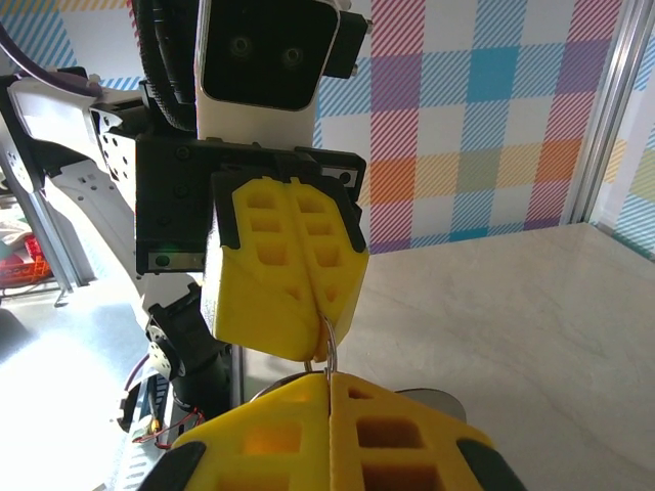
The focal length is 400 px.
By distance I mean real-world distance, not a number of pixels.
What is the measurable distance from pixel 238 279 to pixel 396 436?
6.2 cm

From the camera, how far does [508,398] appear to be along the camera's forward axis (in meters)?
0.473

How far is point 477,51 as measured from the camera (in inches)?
26.06

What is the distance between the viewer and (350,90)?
653mm

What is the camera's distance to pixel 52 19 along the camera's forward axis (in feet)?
1.772

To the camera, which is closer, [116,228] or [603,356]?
[116,228]

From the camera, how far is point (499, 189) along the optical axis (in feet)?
2.660

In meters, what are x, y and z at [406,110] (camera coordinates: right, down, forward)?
(0.144, -0.234, 0.689)

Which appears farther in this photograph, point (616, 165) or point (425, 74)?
point (616, 165)

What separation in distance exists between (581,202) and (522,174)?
0.527ft

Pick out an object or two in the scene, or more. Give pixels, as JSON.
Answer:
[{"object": "thin wire keyring", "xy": [333, 346]}]

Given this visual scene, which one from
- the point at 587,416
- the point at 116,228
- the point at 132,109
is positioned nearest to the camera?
the point at 132,109

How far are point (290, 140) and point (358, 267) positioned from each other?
0.076m

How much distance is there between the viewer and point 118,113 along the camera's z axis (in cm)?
27.1

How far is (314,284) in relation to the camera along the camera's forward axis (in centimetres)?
12.0

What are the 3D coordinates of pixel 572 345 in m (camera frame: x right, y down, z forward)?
(0.337, 0.133, 0.538)

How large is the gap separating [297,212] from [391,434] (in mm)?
82

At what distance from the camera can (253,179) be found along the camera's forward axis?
5.66 inches
